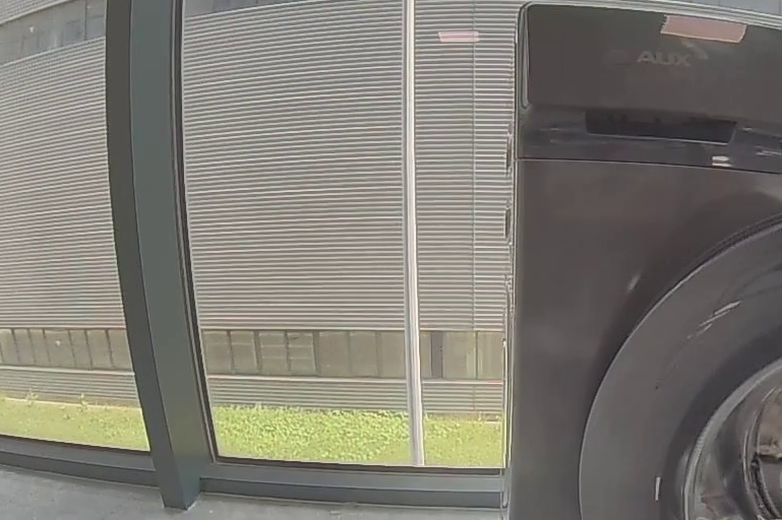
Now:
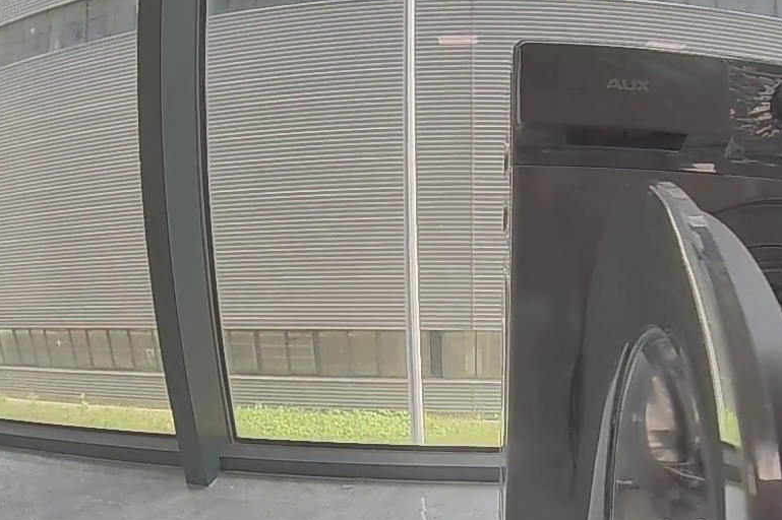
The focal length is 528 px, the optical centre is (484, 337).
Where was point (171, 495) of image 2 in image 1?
[147, 519]
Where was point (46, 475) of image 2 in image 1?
[21, 493]
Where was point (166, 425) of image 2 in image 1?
[143, 441]
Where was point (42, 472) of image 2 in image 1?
[17, 490]
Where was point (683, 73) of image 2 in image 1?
[732, 47]
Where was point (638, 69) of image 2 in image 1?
[676, 40]
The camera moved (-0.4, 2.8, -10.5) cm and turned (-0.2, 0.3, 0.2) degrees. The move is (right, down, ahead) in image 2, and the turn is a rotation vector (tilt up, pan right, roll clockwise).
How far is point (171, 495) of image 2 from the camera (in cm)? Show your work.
In image 1: (147, 519)
Lens distortion: too large to triangulate
Estimated depth ≈ 115.6 cm
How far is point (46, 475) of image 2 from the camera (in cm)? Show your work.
In image 1: (21, 493)
Lens distortion: too large to triangulate
Estimated depth ≈ 117.2 cm
